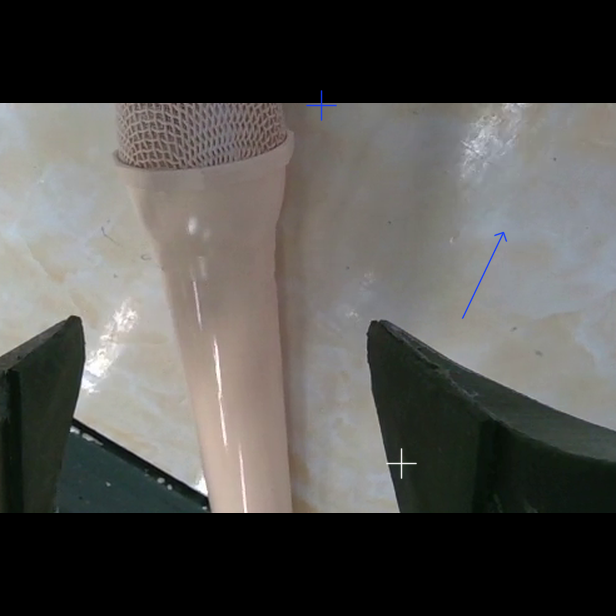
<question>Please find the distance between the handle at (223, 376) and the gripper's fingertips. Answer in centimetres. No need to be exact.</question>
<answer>Estimated at 3 centimeters.</answer>
